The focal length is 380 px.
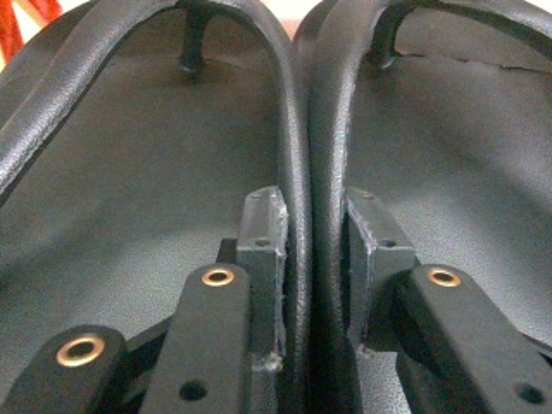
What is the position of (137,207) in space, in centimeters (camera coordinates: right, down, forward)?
(-4.6, 0.0, 12.5)

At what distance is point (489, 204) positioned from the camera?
12.9cm

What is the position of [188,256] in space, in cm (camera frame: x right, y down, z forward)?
(-2.6, 1.5, 11.3)

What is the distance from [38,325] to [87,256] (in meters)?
0.022

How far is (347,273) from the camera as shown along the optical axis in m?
0.086

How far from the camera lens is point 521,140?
5.89 inches

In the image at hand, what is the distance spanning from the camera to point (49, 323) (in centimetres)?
10.1

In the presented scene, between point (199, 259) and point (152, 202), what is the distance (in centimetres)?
2.9

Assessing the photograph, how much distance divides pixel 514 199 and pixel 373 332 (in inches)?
3.51

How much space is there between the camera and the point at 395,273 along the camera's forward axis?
0.239ft

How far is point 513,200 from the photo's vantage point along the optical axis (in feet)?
0.429

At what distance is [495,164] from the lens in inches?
5.59

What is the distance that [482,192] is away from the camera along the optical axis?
5.22 inches

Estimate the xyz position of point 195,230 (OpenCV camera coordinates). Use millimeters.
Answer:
(-26, 7, 119)

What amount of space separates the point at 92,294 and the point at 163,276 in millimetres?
20

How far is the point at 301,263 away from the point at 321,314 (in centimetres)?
1.3

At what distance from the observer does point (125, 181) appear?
13.2 centimetres
